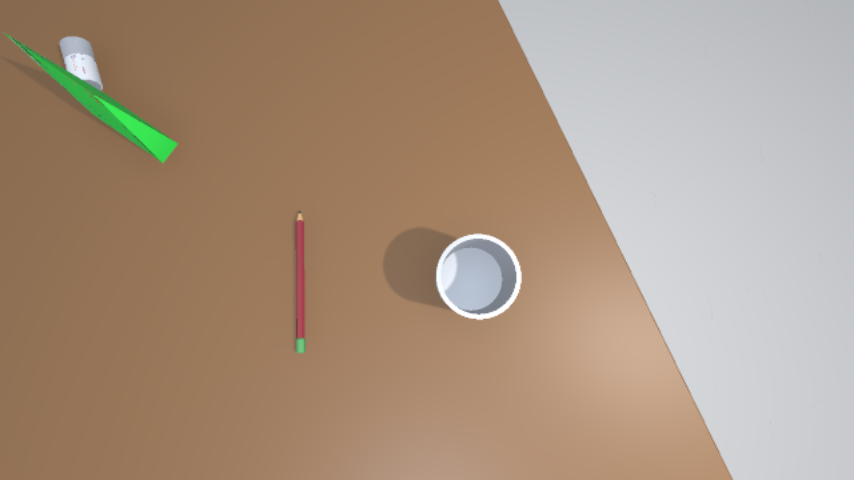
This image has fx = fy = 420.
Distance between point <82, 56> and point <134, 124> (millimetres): 131
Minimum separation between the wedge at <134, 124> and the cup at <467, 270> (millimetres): 300
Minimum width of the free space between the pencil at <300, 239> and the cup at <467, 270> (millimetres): 130
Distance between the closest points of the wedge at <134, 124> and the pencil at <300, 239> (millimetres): 150
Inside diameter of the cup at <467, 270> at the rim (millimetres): 62
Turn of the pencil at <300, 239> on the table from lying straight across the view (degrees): 88
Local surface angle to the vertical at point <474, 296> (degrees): 90
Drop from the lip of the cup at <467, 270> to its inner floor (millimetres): 71
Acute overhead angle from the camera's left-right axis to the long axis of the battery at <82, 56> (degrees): 70
